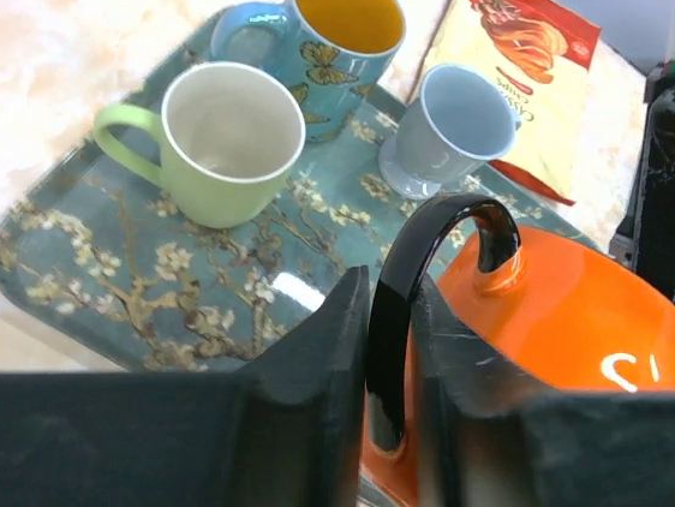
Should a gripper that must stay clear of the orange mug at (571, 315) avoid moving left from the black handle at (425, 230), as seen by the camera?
No.
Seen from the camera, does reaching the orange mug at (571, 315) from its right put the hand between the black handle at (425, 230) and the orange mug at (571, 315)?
No.
